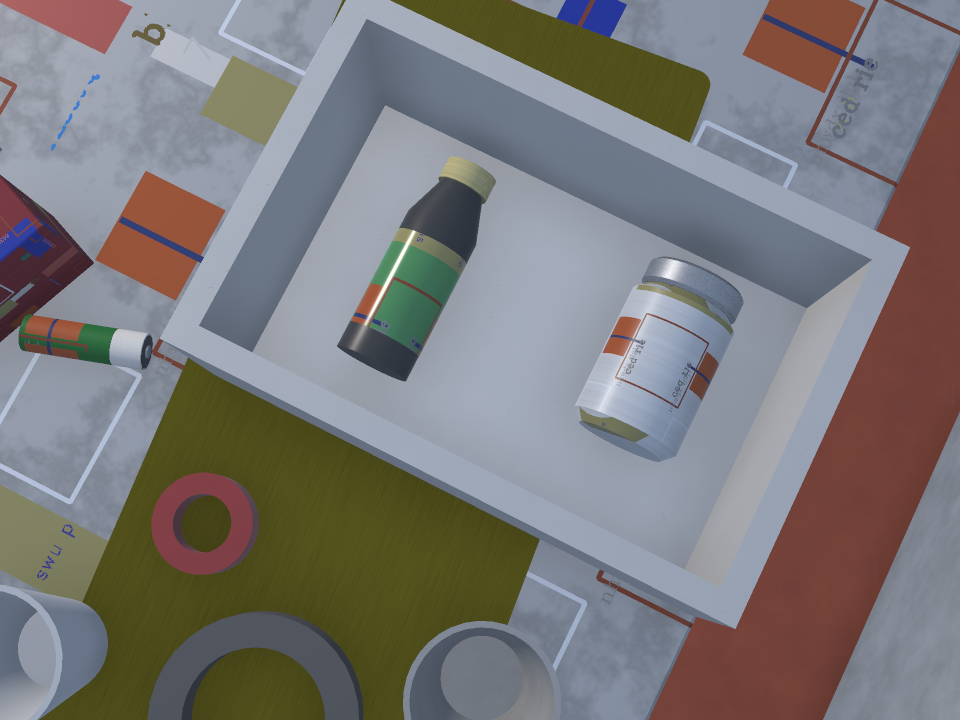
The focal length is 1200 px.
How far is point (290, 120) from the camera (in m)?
0.587
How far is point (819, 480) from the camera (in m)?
1.573
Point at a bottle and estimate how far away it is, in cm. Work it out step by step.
Location: (419, 272)
Opposite edges: (370, 365), (474, 164)
Size in the image = sqrt((474 - 370)^2 + (365 - 164)^2) = 226 px
True size ≈ 12.7 cm
Depth = focal length * true size / size in the image = 1200 * 12.7 / 226 = 67.4 cm
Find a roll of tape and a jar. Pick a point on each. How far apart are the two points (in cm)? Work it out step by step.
Roll of tape: pixel (175, 510), depth ≈ 65.8 cm
Jar: pixel (660, 359), depth ≈ 62.6 cm
Offset in the image plane ≈ 27.3 cm
Depth offset = 65.8 - 62.6 = 3.2 cm
Total distance = sqrt(offset in the image plane^2 + depth offset^2) = sqrt(27.3^2 + 3.2^2) = 27.5 cm
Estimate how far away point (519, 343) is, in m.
0.688
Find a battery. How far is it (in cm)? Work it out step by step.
Location: (85, 342)
Opposite edges: (19, 331), (151, 352)
Size in the image = sqrt((151 - 19)^2 + (352 - 331)^2) = 134 px
True size ≈ 7.4 cm
Depth = focal length * true size / size in the image = 1200 * 7.4 / 134 = 66.3 cm
